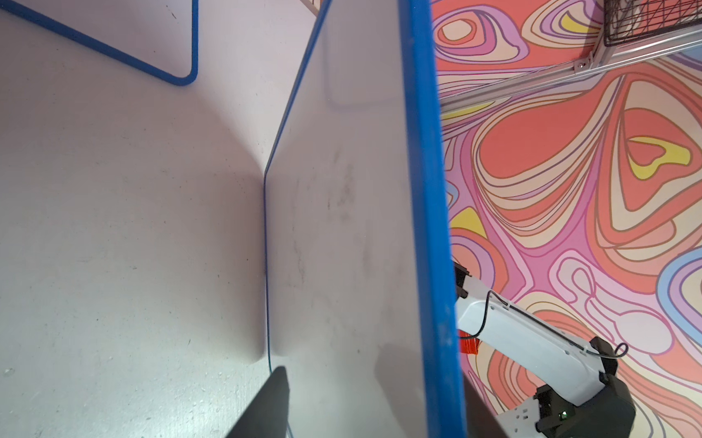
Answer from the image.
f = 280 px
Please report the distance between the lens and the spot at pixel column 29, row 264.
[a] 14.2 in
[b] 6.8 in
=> b
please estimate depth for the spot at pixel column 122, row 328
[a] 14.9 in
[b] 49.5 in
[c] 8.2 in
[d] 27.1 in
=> c
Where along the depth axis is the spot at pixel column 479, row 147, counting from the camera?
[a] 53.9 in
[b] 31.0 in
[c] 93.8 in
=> b
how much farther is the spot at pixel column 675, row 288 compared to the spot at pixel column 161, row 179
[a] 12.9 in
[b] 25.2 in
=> a
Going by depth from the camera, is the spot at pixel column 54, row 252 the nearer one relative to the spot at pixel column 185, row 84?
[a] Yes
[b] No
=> a
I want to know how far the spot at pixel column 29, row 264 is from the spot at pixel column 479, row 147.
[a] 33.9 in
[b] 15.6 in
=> a
